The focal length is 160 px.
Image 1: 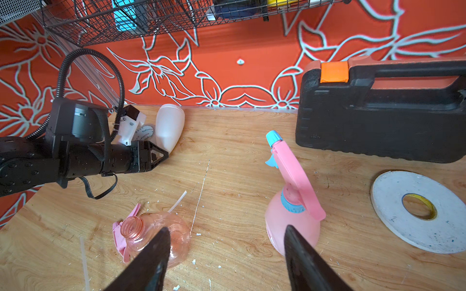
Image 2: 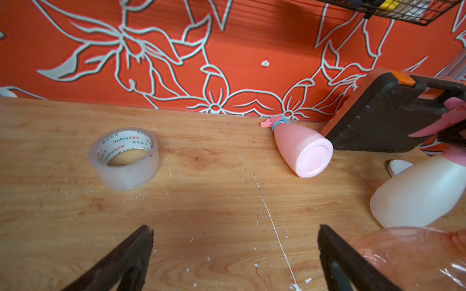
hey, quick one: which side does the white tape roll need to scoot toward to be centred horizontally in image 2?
Right
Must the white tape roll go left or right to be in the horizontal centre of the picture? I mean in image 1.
Left
